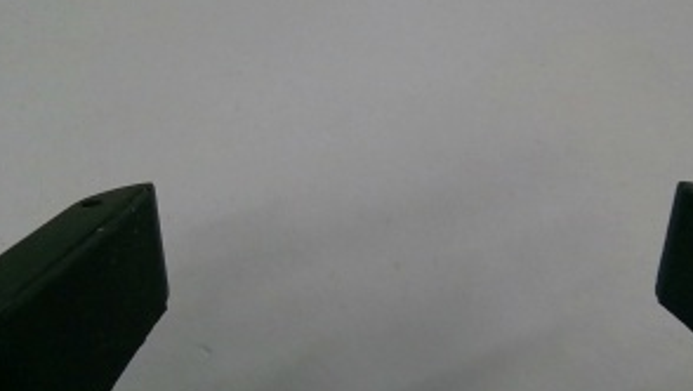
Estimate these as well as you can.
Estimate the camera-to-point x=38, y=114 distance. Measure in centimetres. 16.2
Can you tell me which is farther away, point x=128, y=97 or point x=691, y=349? point x=128, y=97
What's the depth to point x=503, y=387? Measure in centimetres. 12.8
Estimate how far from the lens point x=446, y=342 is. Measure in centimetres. 13.3
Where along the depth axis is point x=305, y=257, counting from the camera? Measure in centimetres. 14.3
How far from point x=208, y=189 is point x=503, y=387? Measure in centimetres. 9.8
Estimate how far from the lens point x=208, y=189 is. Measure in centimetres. 15.2
